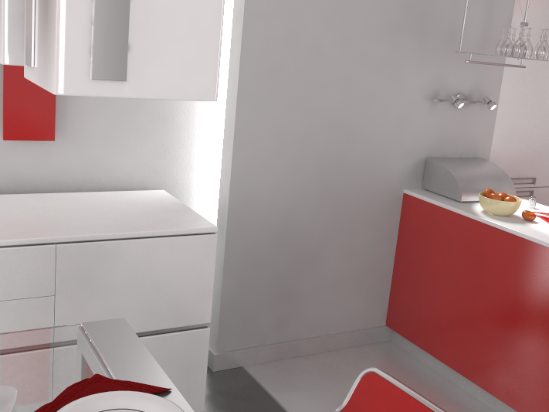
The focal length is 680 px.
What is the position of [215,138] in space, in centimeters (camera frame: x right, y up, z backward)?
(-29, 32, -329)

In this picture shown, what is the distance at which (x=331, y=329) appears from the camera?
3.68 metres

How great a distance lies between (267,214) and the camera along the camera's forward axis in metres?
3.30

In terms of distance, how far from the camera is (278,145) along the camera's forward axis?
3.23 m

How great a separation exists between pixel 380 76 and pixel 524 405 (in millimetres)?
1678

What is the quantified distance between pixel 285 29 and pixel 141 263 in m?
1.27

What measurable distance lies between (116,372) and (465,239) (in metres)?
2.37

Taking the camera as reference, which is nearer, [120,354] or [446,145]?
[120,354]

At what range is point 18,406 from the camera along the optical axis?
1.12 metres

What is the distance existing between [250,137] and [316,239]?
67cm

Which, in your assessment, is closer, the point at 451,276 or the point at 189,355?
the point at 189,355

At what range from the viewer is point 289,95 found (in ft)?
10.5

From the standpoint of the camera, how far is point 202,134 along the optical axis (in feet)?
10.7

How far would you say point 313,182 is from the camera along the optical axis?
3.38m

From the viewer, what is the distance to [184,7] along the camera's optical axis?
1.33ft

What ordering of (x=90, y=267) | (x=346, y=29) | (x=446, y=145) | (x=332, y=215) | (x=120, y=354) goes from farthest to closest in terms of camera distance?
(x=446, y=145), (x=332, y=215), (x=346, y=29), (x=90, y=267), (x=120, y=354)

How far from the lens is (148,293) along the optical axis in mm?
2577

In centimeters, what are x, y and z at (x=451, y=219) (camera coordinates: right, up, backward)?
(88, -6, -337)

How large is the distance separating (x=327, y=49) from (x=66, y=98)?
1203 mm

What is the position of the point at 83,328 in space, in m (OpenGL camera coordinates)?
(-0.39, -0.25, -1.41)

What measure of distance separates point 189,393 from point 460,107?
199 cm

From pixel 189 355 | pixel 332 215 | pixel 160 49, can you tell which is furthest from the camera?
pixel 332 215
